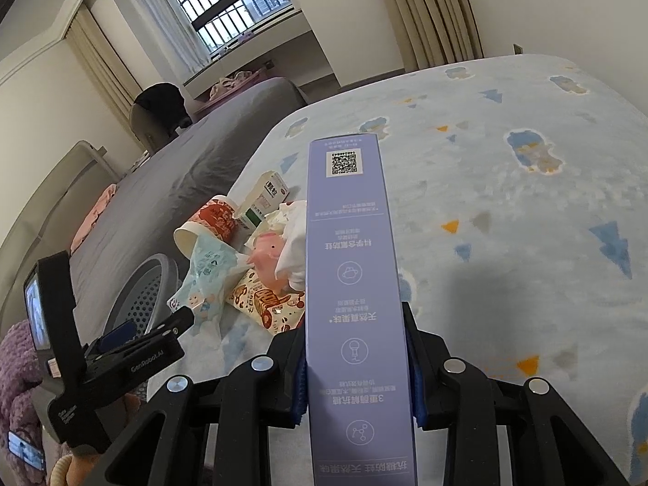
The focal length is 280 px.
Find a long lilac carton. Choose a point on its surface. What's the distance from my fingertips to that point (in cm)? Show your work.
Where the fingertips would meet: pixel (360, 325), depth ≈ 12.9 cm
Long lilac carton: pixel (362, 436), depth ≈ 7.2 cm
Forward = object depth - fingertip depth = 7.2 - 12.9 = -5.7 cm
Right of the fingertips ≈ 0.0 cm
Down from the fingertips ≈ 2.1 cm
Straight-line distance = √(forward² + right² + down²) = √((-5.7)² + 0.0² + 2.1²) = 6.1 cm
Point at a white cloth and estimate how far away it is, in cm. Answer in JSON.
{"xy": [186, 50], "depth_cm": 191.6}
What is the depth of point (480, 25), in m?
1.18
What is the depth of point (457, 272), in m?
0.21
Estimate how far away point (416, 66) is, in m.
1.58
